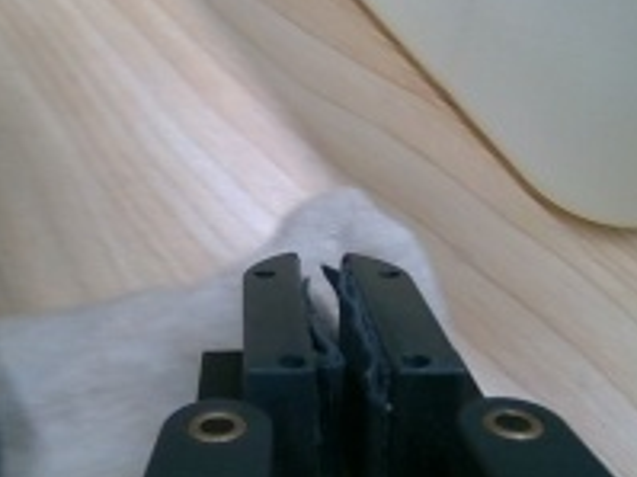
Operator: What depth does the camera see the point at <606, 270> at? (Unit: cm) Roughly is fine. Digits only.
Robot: 16
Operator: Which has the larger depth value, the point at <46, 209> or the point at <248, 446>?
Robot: point at <46, 209>
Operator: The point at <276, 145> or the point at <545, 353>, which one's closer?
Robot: point at <545, 353>
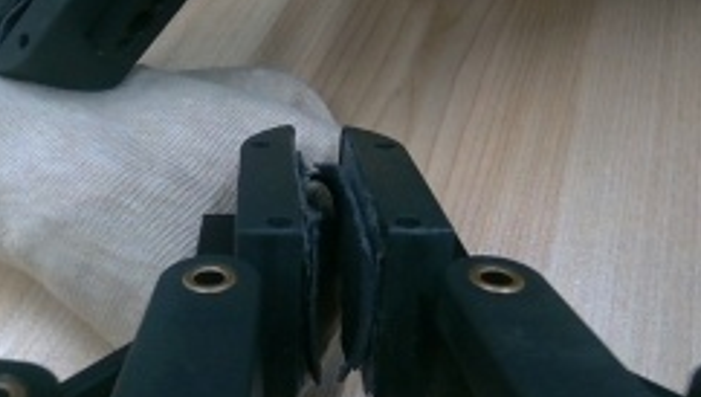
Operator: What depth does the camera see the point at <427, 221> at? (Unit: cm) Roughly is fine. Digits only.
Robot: 8
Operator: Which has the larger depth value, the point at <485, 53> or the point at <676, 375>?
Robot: point at <485, 53>
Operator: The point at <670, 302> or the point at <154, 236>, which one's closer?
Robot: point at <154, 236>
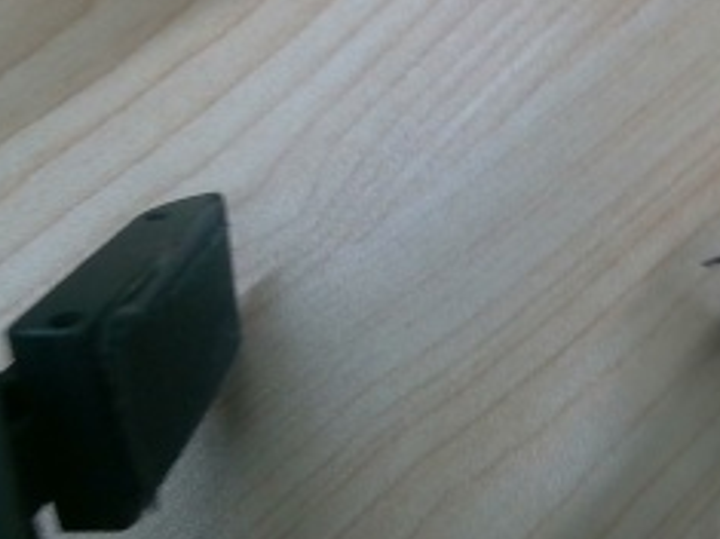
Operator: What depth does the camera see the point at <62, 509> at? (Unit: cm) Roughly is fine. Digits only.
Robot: 7
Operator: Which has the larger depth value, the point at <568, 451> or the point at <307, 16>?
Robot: point at <307, 16>
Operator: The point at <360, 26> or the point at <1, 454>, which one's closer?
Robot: point at <1, 454>
